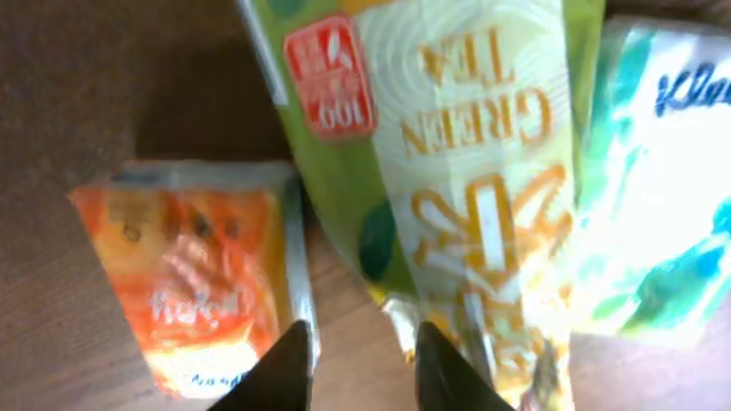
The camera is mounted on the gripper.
- Once the image is turned upside down by a half-turn rotation, is the green tea packet at (480, 171) on the right or left of the blue-and-white tissue pack at (669, 160)?
A) left
B) right
- B)
- Going to the green tea packet at (480, 171) after the blue-and-white tissue pack at (669, 160), would the gripper head left or right?
A) left
B) right
- A)
